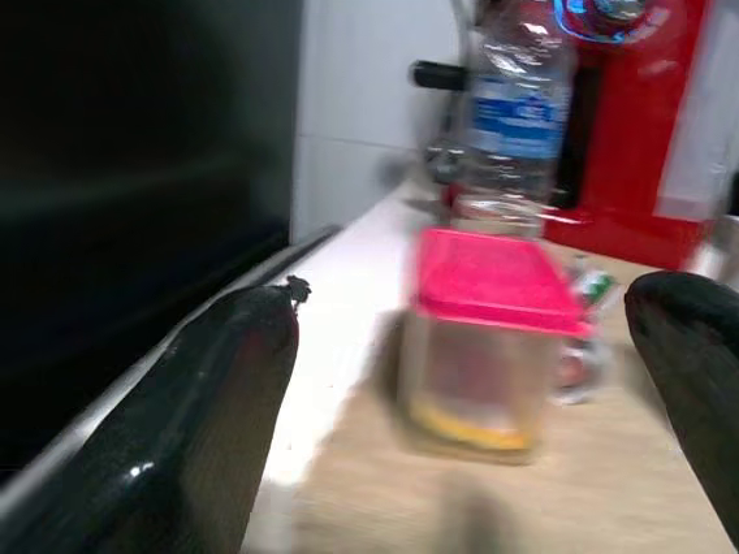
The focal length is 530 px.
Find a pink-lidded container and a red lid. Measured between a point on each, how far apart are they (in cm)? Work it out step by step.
Pink-lidded container: pixel (496, 307), depth ~ 18.3 cm
Red lid: pixel (475, 277), depth ~ 20.3 cm
Offset across the image ~ 1.0 cm
Depth offset = 20.3 - 18.3 = 2.0 cm
Total distance = sqrt(offset across the image**2 + depth offset**2) = sqrt(1.0**2 + 2.0**2) = 2.2 cm
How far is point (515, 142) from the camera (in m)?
0.326
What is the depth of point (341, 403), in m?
0.225
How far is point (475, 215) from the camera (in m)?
0.345
